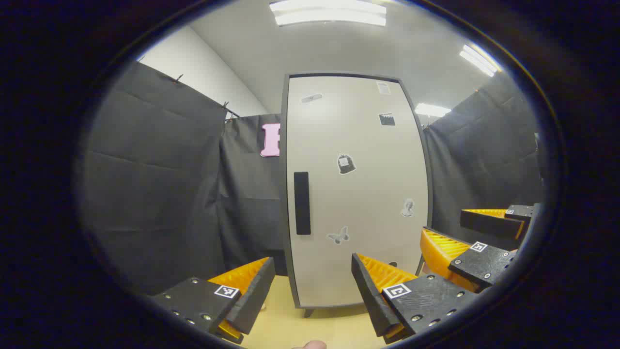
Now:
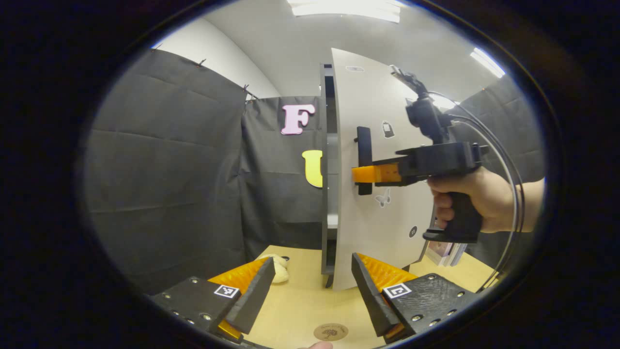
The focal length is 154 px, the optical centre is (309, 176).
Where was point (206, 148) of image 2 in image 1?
[183, 173]
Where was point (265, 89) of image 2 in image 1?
[248, 105]
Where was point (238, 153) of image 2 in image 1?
[215, 177]
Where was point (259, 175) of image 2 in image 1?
[238, 200]
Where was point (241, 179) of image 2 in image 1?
[220, 205]
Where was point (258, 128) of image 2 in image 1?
[236, 150]
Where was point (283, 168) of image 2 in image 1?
[262, 194]
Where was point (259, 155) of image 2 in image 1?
[237, 180]
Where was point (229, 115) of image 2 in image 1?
[207, 138]
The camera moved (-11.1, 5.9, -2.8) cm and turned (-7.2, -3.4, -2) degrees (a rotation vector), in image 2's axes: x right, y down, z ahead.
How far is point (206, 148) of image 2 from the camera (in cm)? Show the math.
In image 1: (183, 173)
Lens distortion: too large to triangulate
Estimated depth ≈ 91.2 cm
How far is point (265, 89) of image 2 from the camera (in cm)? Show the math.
In image 1: (248, 105)
Lens distortion: too large to triangulate
Estimated depth ≈ 236.1 cm
